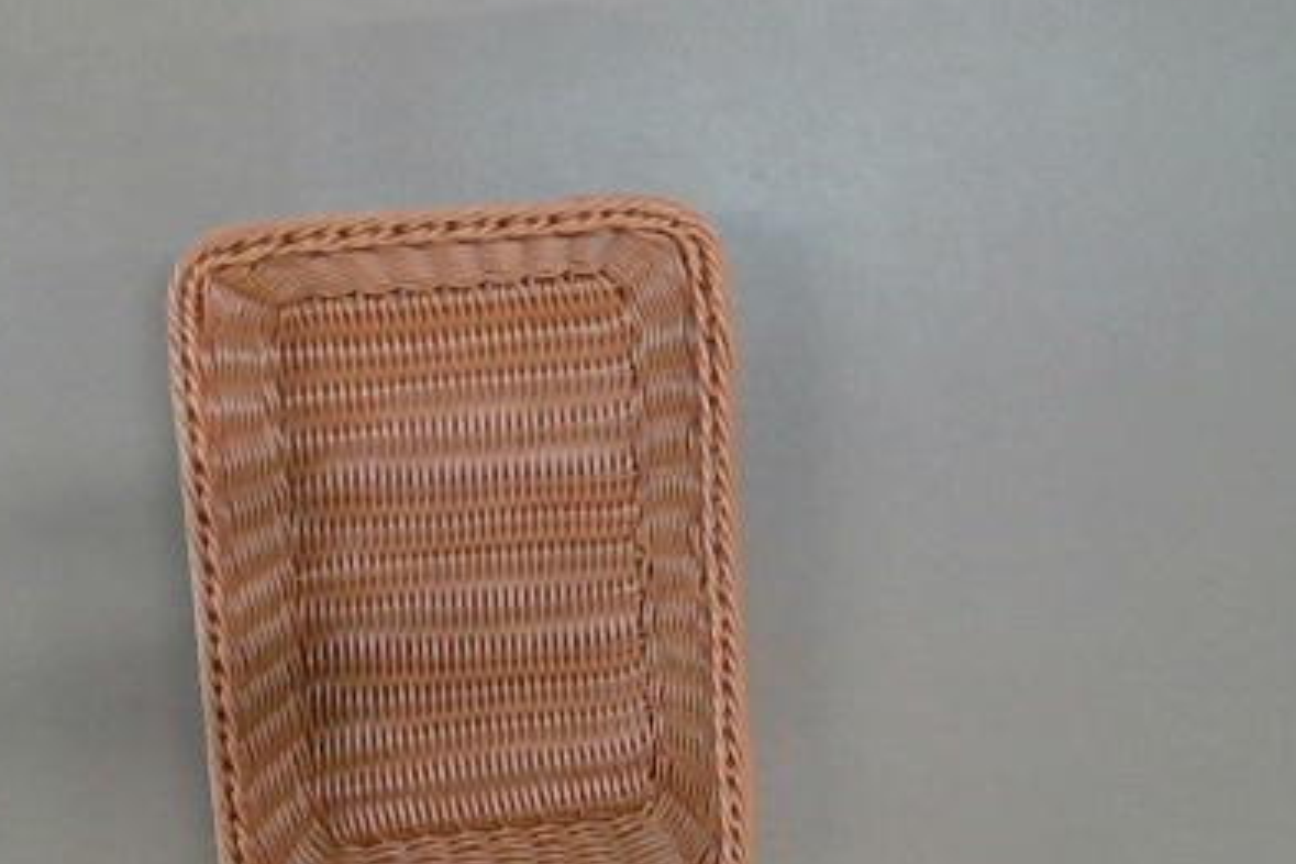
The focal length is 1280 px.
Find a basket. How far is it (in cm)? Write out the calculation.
Location: (460, 463)
Edges: (195, 601), (738, 560)
Apparent span = sqrt((738 - 195)^2 + (601 - 560)^2) = 545 px
Physical span ≈ 24.3 cm
Distance = focal length * physical span / apparent span = 1280 * 24.3 / 545 = 57.1 cm
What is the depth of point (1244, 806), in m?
0.65
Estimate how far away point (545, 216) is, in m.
0.55
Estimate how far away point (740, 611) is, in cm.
57.6
